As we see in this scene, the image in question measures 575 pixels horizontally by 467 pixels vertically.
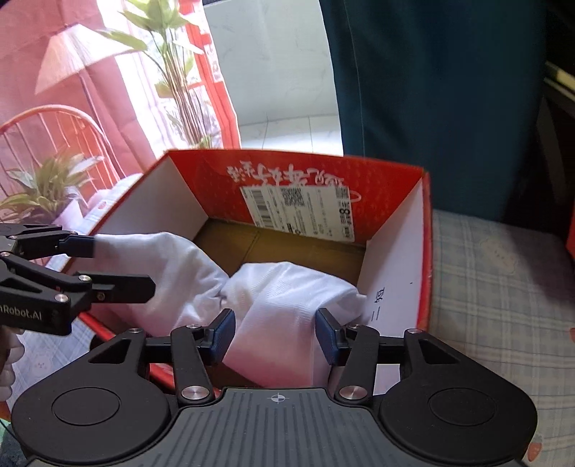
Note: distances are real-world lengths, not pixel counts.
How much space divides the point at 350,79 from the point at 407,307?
0.932 feet

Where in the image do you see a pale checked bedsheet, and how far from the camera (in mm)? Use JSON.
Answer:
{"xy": [503, 273], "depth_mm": 258}

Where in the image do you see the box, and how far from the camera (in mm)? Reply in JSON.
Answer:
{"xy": [424, 252], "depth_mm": 160}

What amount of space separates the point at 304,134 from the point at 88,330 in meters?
1.628

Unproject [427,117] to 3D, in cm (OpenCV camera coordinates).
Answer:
(19.4, -17.3, 27.4)

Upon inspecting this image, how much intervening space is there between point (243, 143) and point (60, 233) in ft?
5.523

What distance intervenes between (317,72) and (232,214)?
5.547ft

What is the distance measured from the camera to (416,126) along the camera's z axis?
0.293 m

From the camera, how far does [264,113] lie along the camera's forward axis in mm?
1827

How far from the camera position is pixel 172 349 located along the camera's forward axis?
0.077 meters

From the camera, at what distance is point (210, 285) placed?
24.3 centimetres

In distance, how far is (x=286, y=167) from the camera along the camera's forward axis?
0.266m

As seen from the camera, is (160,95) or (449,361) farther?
(160,95)

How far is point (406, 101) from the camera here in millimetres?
274

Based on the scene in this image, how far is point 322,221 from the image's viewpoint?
30.2 cm

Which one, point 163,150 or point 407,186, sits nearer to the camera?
point 407,186

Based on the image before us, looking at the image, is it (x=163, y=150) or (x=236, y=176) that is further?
(x=163, y=150)

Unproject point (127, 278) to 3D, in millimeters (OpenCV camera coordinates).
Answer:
(-90, 16, 144)

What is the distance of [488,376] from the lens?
0.051 metres
